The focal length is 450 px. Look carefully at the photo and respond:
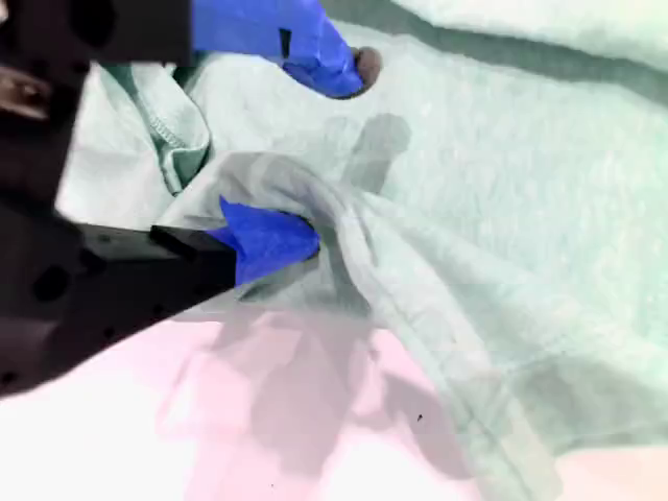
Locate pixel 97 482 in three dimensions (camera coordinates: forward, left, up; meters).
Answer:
(0.222, 0.125, -0.128)

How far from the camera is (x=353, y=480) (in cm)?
14.8

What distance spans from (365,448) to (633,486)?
7.4 centimetres

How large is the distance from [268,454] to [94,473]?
0.116m

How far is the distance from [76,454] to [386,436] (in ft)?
0.601

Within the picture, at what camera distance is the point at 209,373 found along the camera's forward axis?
19.0 centimetres

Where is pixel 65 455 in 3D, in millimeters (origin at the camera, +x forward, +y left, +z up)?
(239, 151, -122)

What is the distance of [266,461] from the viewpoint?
0.555 ft

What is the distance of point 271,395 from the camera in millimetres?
171

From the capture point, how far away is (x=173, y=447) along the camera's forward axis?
0.644 feet

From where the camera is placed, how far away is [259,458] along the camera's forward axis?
171mm

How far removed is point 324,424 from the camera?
0.515ft

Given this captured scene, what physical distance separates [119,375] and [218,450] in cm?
7.6

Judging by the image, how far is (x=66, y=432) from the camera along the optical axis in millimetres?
241

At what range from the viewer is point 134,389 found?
21.6cm

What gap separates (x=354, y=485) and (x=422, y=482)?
0.025 m

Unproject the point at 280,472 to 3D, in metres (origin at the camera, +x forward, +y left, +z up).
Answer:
(0.166, 0.028, -0.092)

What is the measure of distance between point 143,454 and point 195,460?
0.035m
